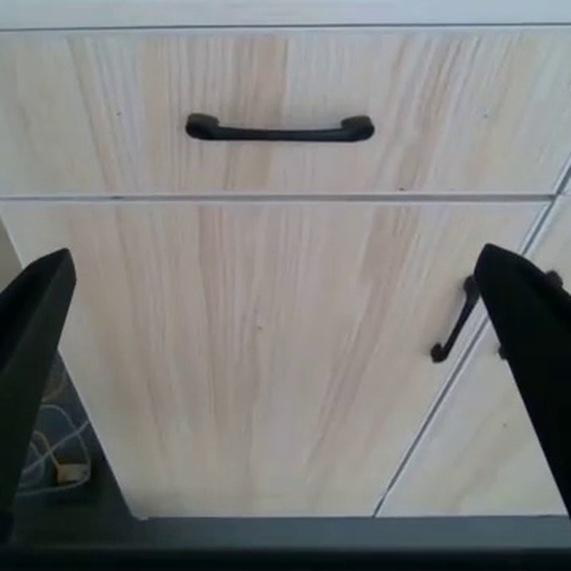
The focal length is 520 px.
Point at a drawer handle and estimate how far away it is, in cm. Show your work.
Pixel: (281, 129)
Edges: (186, 126), (375, 130)
Size in the image = √((375 − 186)² + (130 − 126)²) = 189 px
True size ≈ 13.1 cm
Depth = focal length × true size / size in the image = 520 × 13.1 / 189 = 36.0 cm
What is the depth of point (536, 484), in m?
0.997
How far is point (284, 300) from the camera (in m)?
0.522
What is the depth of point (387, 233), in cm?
45.6
